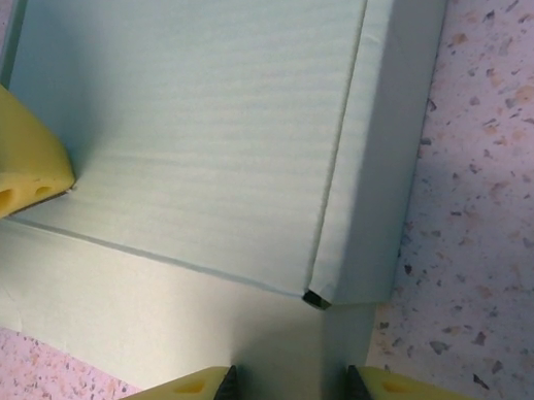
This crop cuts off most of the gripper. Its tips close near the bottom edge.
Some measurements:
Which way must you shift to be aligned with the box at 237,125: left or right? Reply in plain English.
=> In this image, the box at 237,125 sits on the gripper's left.
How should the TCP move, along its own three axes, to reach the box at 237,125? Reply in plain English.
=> The fingertips will meet the box at 237,125 after a gripper-frame move of 1.3 cm left, 5.4 cm up and 2.9 cm forward.
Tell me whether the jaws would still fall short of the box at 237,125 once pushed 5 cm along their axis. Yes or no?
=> No.
